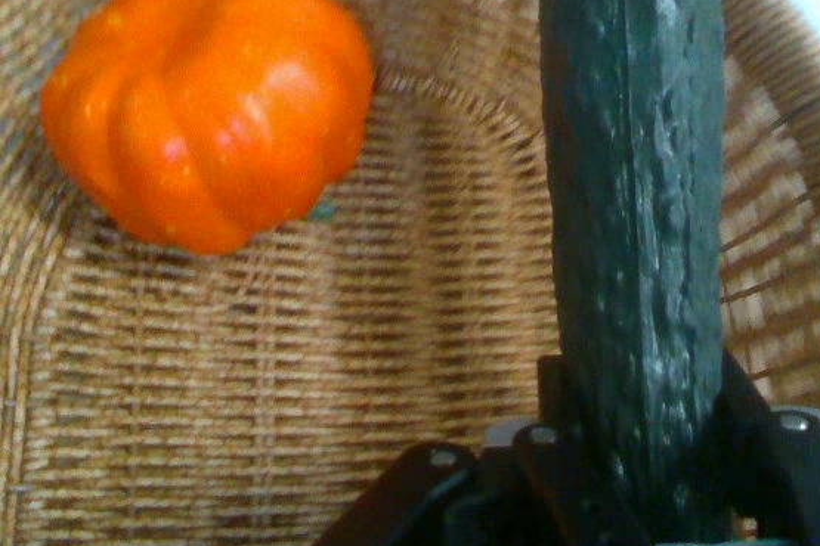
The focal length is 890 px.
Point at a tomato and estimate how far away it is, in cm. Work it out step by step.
Location: (209, 99)
Opposite edges: (111, 0), (316, 197)
Apparent size = sqrt((316 - 111)**2 + (197 - 0)**2) = 284 px
True size ~ 7.3 cm
Depth = focal length * true size / apparent size = 890 * 7.3 / 284 = 22.9 cm
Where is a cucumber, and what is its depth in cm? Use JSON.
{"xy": [636, 197], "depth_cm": 14.4}
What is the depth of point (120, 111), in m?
0.209
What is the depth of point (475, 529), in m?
0.131
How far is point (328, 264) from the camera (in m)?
0.266
